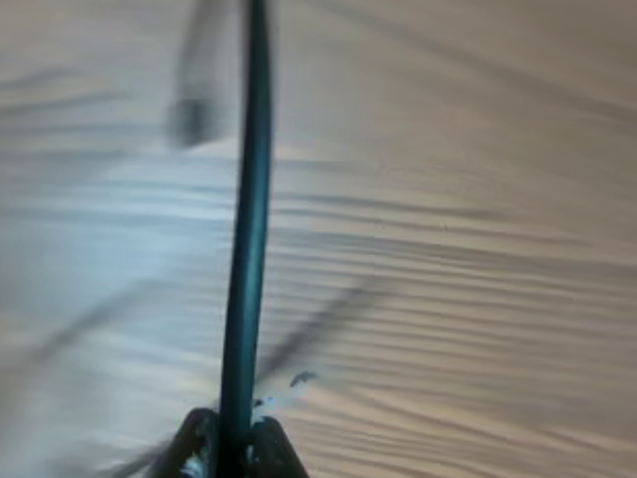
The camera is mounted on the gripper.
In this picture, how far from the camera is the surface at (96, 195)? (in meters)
0.319 m
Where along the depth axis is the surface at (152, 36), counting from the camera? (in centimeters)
33.3 cm
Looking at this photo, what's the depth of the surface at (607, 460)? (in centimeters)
45.0 cm
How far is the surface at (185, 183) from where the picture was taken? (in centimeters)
33.8 cm
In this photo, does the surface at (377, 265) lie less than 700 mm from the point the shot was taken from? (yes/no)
yes
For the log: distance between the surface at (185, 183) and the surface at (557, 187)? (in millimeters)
242 mm
